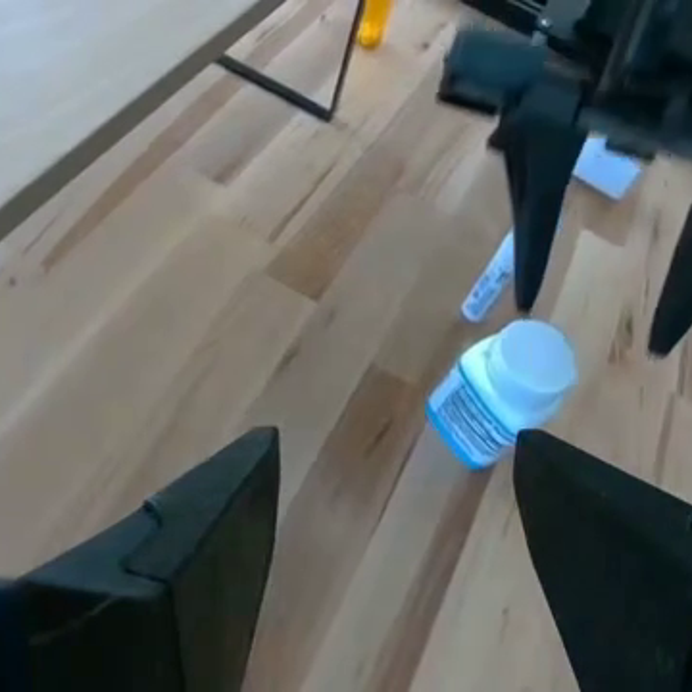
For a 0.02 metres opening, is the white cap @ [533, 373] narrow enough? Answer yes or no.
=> no
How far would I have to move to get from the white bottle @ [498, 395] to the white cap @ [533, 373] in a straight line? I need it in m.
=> 0.020 metres
